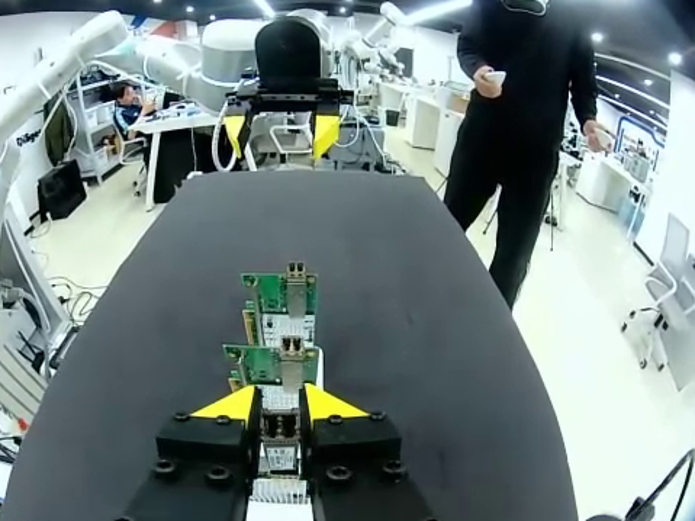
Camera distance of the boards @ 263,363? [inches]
Around 7.5 in.

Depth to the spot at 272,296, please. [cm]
25.9 cm.

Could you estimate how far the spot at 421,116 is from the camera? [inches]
The camera is 144.0 in from the spot at 421,116.

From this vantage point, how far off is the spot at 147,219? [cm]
Its depth is about 209.1 cm.

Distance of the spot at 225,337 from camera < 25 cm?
No

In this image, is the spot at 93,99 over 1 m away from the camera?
Yes

